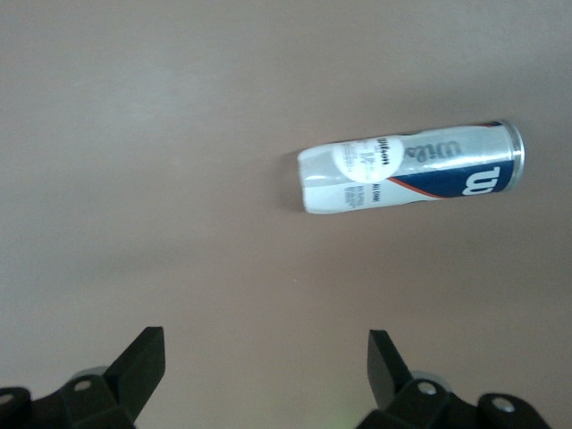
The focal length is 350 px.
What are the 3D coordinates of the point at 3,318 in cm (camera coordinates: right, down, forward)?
(-41.4, 14.5, 49.8)

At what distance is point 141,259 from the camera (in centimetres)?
45.9

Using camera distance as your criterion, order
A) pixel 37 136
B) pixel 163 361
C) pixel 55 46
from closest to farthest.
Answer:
1. pixel 163 361
2. pixel 55 46
3. pixel 37 136

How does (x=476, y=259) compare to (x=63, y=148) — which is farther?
(x=476, y=259)

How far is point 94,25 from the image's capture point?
0.369 m

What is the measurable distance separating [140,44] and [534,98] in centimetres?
43.6

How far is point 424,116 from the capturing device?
38.8cm

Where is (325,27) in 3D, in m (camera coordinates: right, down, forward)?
(0.039, -0.201, 0.362)

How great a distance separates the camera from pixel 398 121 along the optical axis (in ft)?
1.284

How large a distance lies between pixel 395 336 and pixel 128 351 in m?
0.433

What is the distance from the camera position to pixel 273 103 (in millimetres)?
389

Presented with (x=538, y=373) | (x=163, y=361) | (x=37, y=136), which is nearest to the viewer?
(x=163, y=361)

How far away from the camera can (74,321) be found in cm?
49.6

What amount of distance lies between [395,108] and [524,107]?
0.467 feet

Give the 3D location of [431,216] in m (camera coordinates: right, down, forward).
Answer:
(0.176, -0.002, 0.427)

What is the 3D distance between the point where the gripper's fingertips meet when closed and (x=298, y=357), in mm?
368

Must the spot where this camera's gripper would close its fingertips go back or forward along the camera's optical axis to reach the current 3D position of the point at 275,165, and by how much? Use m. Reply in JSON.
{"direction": "forward", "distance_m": 0.248}

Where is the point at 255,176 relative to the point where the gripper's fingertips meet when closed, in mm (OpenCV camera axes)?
(-30, -113, 253)

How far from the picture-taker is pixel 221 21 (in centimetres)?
36.4

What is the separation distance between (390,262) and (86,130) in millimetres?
406

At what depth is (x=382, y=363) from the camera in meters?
0.125

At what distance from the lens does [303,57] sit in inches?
14.67

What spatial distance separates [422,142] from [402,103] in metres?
0.069

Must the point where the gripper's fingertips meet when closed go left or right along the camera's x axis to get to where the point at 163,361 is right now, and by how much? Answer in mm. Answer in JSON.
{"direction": "left", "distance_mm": 44}

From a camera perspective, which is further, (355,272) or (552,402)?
(552,402)

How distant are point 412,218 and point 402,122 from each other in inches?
4.61

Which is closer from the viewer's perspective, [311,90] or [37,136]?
[311,90]
